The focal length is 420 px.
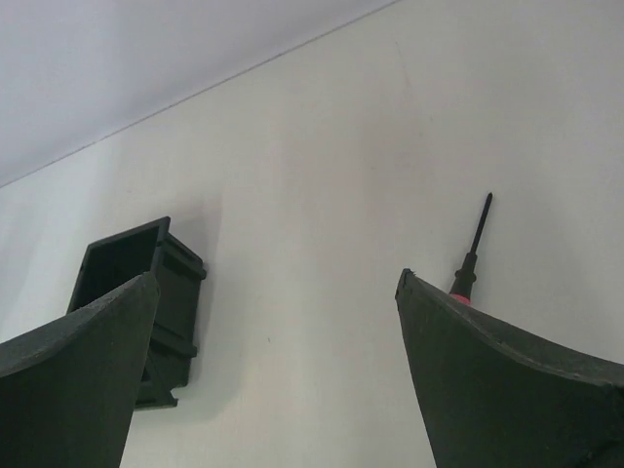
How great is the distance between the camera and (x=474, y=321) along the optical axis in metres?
0.101

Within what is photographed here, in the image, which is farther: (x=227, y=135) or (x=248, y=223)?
(x=227, y=135)

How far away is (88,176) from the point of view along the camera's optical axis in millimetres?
678

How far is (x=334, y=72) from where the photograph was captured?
1.748ft

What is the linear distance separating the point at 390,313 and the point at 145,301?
247 mm

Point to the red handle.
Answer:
(460, 297)

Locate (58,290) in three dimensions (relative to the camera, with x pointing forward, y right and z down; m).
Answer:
(0.555, -0.350, 0.078)

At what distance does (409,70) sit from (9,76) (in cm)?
65.9

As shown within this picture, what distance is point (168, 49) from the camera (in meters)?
0.656

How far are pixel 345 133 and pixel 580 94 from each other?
0.216 meters

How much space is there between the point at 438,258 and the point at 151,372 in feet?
0.846

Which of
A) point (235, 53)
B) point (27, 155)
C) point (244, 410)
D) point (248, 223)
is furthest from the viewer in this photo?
point (27, 155)

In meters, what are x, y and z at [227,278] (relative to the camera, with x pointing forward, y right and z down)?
(0.434, -0.089, 0.046)

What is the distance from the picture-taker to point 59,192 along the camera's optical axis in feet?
2.273

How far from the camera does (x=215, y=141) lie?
0.568 m

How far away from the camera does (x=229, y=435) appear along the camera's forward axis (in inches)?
13.64

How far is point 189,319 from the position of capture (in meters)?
0.413

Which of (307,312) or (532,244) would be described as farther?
(307,312)
